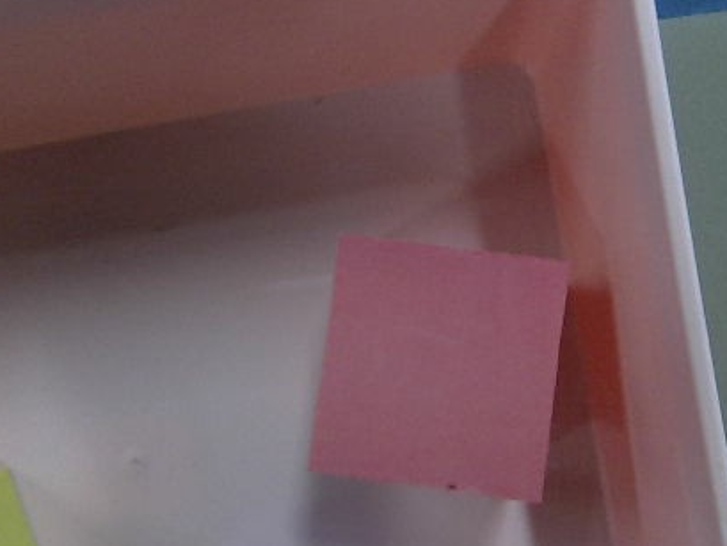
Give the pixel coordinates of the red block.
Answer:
(445, 388)

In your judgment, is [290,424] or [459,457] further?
[290,424]

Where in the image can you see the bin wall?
[674,338]

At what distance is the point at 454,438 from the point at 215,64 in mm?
126

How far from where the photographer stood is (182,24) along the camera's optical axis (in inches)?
8.41

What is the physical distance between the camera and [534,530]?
0.864 feet

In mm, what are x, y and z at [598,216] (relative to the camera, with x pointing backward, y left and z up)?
(-224, -65, 16)

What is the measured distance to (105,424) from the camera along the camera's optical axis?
27.9 cm

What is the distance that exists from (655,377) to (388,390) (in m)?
0.07

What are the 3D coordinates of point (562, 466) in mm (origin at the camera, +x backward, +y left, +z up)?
(-264, -65, -63)

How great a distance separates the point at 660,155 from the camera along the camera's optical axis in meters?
0.17

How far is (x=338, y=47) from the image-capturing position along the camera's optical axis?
0.796 feet

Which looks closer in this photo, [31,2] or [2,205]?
[31,2]

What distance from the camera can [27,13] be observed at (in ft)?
0.65

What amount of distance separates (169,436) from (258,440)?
0.03 m

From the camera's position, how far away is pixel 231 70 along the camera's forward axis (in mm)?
248

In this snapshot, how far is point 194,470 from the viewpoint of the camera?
27.5cm

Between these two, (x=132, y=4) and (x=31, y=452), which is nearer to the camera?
(x=132, y=4)
